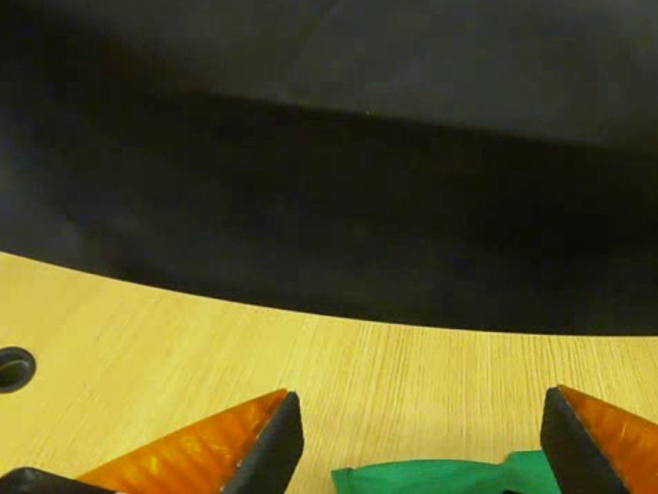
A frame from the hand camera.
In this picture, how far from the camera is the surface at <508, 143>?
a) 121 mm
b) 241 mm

b)

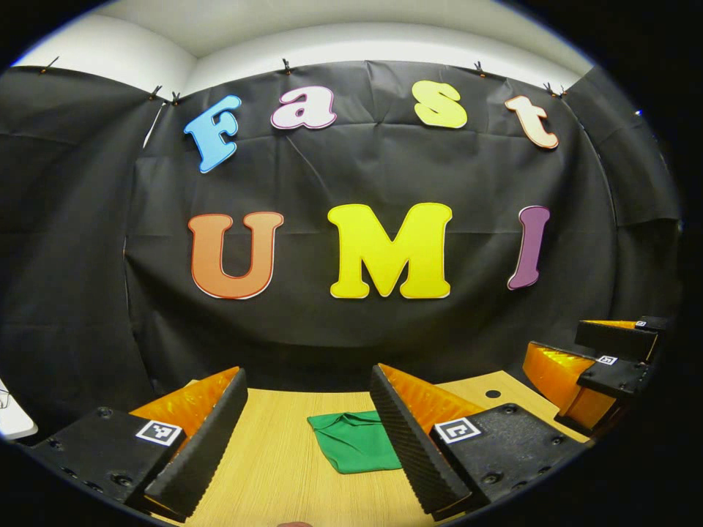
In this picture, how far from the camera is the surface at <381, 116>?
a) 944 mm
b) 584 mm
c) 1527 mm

b)

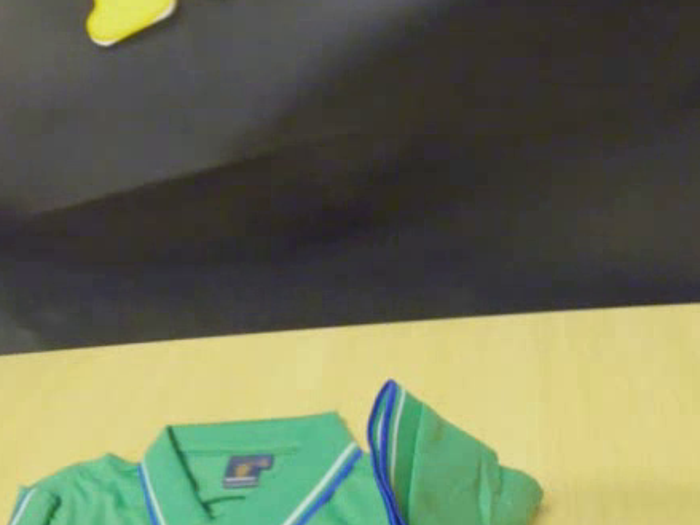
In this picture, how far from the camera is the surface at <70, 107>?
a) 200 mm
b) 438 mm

b)

